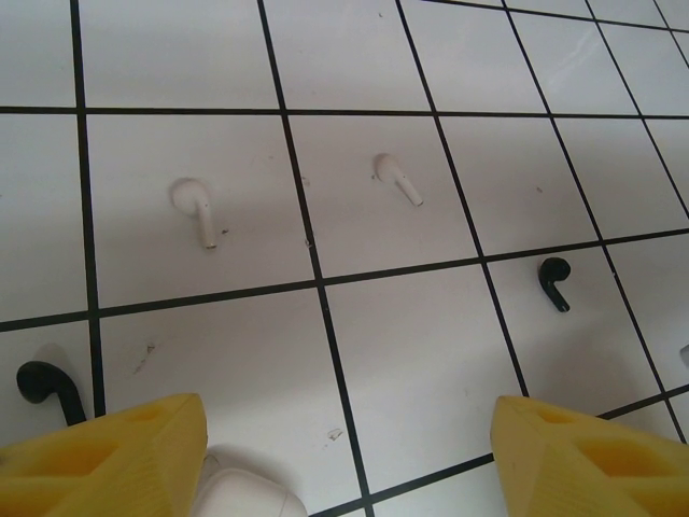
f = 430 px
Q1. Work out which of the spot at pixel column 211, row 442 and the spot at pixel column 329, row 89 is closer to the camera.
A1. spot at pixel column 211, row 442

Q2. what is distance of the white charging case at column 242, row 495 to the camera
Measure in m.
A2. 0.161

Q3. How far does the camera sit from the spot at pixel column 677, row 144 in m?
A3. 0.347

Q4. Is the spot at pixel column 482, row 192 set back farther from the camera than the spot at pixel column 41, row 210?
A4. Yes.

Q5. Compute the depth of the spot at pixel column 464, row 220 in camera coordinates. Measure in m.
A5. 0.252

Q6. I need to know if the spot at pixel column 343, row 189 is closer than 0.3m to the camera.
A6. Yes.

